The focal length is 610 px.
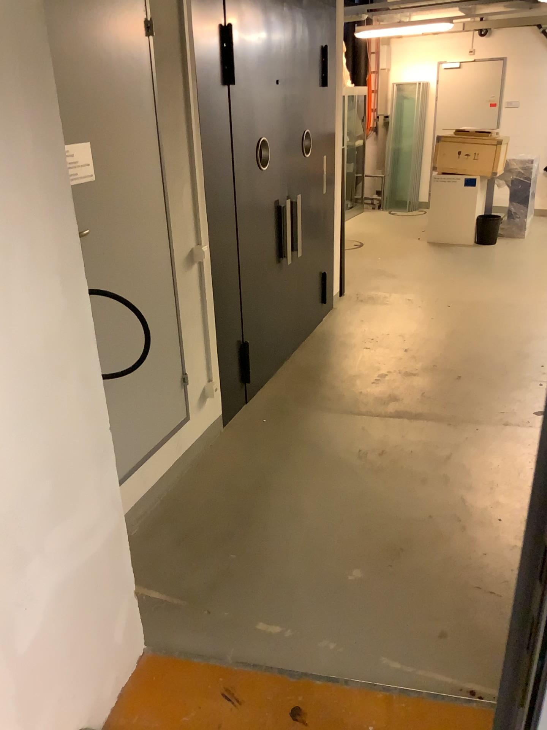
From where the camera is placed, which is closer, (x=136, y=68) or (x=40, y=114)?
(x=40, y=114)

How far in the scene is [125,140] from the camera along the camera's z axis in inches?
96.5

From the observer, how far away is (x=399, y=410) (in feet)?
12.7

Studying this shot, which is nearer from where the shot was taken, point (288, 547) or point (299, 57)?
point (288, 547)

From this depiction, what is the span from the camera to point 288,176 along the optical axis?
443 centimetres

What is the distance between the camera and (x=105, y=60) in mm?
2264

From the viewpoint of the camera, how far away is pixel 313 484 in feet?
10.4

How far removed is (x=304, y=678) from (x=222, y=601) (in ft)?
1.83

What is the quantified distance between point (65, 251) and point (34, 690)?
3.45 feet

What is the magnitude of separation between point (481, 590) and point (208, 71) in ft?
8.91

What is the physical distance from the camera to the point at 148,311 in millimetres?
2754

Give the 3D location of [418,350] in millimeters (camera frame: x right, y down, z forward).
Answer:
(1149, -49, 4754)

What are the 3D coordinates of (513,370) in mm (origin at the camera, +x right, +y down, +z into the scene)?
(1742, 99, 4391)

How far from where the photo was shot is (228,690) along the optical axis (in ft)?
6.11

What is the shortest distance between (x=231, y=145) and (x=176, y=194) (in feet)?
2.30

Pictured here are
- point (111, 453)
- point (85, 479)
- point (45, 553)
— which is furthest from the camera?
point (111, 453)

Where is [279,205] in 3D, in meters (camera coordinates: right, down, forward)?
(0.05, -1.07, 4.29)

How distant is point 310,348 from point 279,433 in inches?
52.3

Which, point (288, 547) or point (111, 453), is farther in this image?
point (288, 547)

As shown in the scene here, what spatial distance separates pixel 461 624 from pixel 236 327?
2113mm

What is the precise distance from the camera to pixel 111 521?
69.6 inches

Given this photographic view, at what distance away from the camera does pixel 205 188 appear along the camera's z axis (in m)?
3.12

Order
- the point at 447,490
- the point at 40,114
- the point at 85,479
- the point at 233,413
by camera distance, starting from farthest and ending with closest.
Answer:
the point at 233,413 → the point at 447,490 → the point at 85,479 → the point at 40,114
